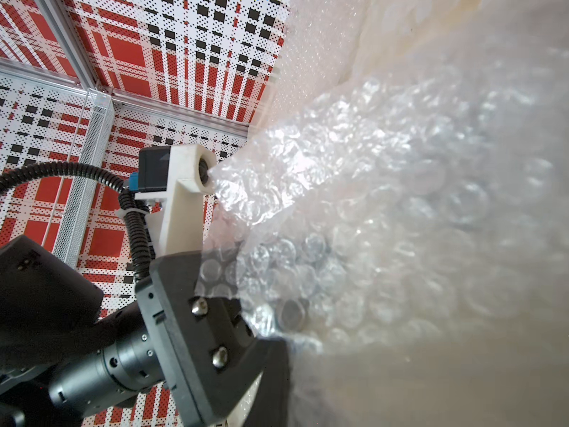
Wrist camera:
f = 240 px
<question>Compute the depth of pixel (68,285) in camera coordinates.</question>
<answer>14.4cm.</answer>
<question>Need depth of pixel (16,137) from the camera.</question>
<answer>60.0cm.</answer>
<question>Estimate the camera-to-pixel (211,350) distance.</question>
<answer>10.1cm.</answer>
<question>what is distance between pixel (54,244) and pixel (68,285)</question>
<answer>61.4cm.</answer>
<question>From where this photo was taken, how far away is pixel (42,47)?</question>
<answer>56.4cm.</answer>
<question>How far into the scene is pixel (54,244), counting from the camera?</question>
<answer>57.7cm.</answer>
